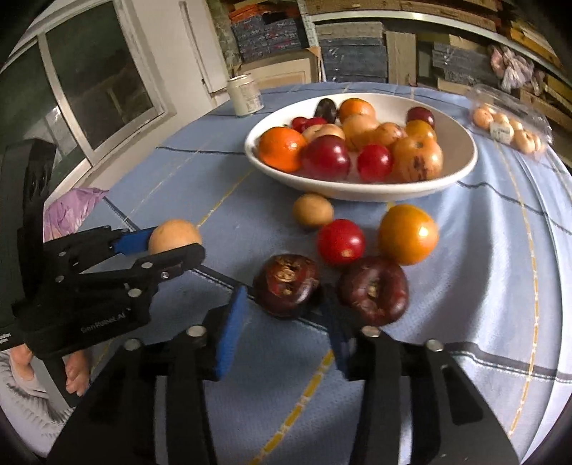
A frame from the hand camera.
The z-distance from the camera to the spot at (294, 126) is 9.5 inches.
The spot at (320, 347) sits 4.3 inches from the camera.
The range from the camera to the spot at (326, 153) is 6.3 inches.
The depth of the spot at (175, 79) minus the depth of the spot at (260, 298) comes out to 34.6 inches.
